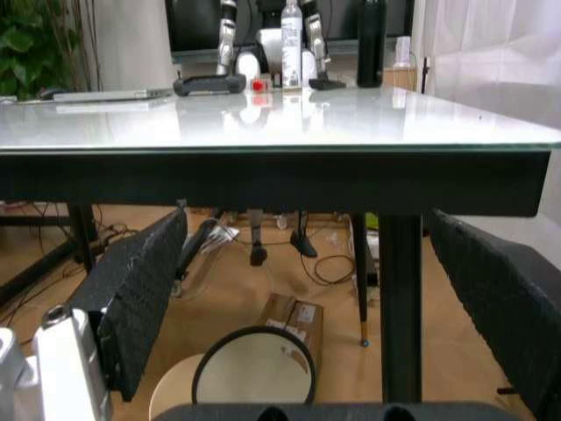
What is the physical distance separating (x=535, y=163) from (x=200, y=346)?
1.220 metres

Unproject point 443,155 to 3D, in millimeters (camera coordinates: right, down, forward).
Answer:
(124, -31, 210)

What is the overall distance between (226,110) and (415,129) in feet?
0.970

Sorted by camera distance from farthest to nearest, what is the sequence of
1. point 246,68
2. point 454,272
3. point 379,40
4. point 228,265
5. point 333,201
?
point 228,265 > point 246,68 > point 379,40 > point 333,201 > point 454,272

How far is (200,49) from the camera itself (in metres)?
2.469

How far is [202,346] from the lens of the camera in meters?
1.208

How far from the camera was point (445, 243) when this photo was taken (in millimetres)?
111

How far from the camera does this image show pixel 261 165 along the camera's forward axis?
0.239m

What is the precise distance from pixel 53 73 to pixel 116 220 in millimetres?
1134

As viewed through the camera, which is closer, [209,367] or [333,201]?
[333,201]

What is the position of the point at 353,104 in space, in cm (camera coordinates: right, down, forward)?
(12.2, -12.7, 45.4)

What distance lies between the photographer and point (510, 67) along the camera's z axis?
3.721ft

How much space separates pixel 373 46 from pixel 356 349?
0.856 meters

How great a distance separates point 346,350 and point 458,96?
1.160m

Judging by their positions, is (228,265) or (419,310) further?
(228,265)

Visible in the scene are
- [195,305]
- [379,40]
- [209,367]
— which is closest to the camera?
[209,367]

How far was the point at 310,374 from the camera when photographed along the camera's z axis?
550mm

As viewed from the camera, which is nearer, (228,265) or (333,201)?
(333,201)

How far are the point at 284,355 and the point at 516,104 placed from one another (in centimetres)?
118.0

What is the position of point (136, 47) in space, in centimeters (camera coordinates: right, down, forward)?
(-133.8, -116.3, 269.3)

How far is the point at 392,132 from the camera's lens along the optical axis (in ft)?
0.833

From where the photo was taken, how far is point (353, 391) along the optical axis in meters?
1.004

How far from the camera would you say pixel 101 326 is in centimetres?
7.1
